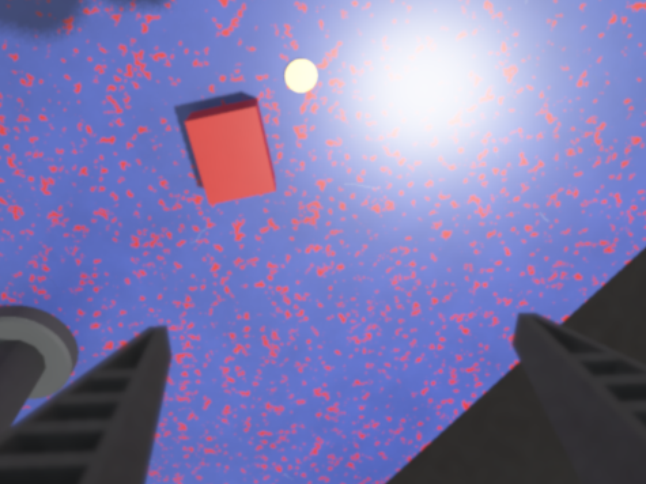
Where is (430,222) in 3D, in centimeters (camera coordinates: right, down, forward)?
(8.7, -1.6, 42.3)

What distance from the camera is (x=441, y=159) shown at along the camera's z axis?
0.400 meters

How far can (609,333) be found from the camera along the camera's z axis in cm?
64.4

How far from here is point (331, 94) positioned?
1.212 ft

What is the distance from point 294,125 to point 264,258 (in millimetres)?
115

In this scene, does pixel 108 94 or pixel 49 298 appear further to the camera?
pixel 49 298

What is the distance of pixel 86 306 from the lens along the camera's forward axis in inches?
16.85

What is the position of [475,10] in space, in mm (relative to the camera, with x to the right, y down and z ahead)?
(104, -160, 354)

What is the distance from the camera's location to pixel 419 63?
1.201ft

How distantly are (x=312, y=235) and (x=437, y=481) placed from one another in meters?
0.500

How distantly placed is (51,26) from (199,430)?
381mm

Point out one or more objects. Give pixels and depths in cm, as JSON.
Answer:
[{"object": "coin", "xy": [301, 75], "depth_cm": 35.9}, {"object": "block", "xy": [231, 151], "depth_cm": 34.9}]

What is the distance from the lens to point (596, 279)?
46.2 centimetres

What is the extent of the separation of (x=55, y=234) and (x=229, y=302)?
6.05 inches

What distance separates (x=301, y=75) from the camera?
359mm

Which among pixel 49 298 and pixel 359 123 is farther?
pixel 49 298

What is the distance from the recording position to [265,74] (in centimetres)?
35.8
